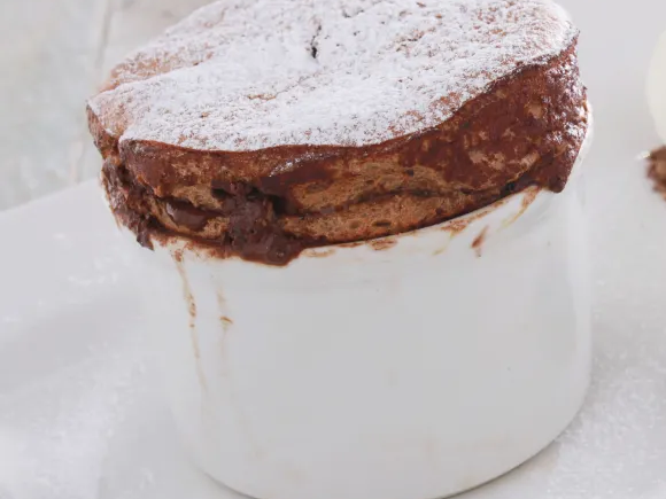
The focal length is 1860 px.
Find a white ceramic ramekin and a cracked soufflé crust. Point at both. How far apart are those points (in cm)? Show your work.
White ceramic ramekin: pixel (380, 356), depth ≈ 34.0 cm
Cracked soufflé crust: pixel (339, 108), depth ≈ 32.8 cm
Gap across the image ≈ 4.5 cm
Depth gap = 34.0 - 32.8 = 1.2 cm
Distance = √(gap across the image² + depth gap²) = √(4.5² + 1.2²) = 4.7 cm
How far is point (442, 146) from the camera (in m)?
0.326
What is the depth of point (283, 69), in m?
0.352
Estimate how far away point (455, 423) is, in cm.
35.1
